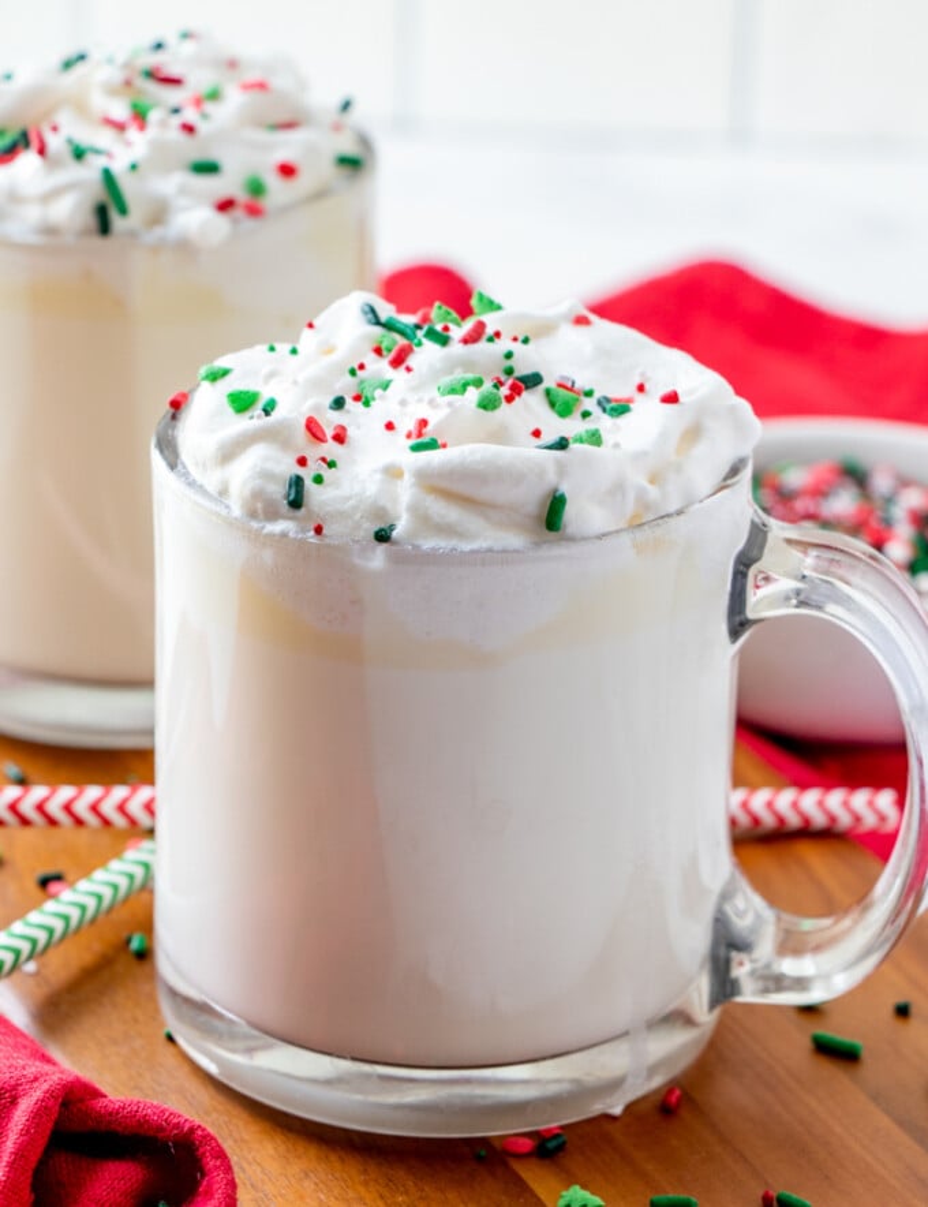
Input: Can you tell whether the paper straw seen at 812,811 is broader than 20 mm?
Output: no
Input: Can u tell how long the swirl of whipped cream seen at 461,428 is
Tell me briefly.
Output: About 76 mm, I think.
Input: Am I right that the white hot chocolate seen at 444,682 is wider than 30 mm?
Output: yes
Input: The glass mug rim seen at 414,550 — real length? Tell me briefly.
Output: Probably 71 mm.
